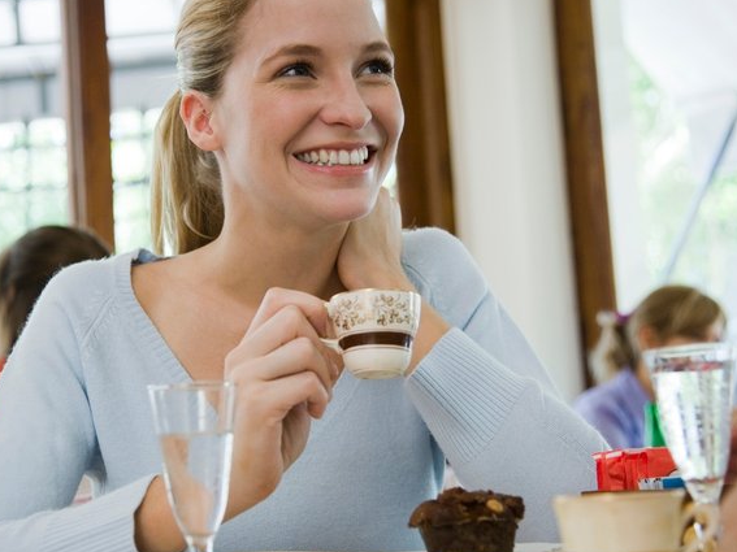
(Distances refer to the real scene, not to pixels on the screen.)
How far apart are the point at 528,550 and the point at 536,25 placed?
332 centimetres

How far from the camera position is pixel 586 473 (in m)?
1.46

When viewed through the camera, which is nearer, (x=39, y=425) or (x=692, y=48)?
(x=39, y=425)

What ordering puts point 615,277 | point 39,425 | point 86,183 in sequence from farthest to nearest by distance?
1. point 615,277
2. point 86,183
3. point 39,425

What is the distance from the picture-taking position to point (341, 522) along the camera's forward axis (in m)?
1.54

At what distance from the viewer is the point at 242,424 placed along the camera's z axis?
3.72 ft

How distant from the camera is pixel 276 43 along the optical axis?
1568 millimetres

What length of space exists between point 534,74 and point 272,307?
3220 millimetres

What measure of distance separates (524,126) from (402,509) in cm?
277

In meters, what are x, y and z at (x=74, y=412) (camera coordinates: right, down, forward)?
(-0.35, 0.16, 1.50)

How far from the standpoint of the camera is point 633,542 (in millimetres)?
823

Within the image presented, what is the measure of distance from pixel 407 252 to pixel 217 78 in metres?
0.37

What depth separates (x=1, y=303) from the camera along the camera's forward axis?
283cm

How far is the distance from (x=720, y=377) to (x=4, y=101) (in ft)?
10.7

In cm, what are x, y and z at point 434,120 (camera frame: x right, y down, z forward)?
(23, -53, 434)

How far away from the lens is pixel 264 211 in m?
1.62

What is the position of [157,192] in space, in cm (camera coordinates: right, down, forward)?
(-32, -13, 191)

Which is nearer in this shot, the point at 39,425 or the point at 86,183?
the point at 39,425

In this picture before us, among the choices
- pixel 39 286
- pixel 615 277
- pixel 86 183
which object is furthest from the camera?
pixel 615 277

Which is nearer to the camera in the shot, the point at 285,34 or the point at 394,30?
the point at 285,34

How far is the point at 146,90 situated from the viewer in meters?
3.88

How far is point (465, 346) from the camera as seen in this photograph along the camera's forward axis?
4.82 ft

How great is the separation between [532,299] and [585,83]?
0.77 m
